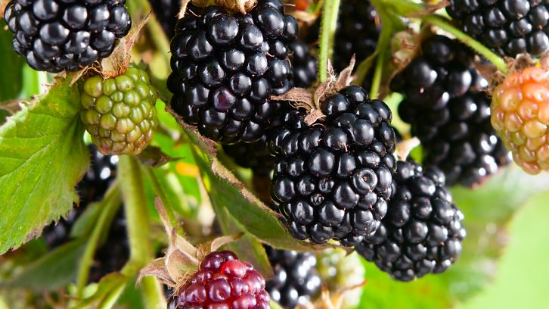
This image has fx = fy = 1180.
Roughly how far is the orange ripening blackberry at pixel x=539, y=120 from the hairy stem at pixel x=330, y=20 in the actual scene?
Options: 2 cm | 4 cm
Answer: 4 cm
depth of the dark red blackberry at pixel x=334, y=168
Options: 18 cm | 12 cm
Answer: 18 cm
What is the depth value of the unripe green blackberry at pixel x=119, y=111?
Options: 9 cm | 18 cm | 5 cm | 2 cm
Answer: 18 cm
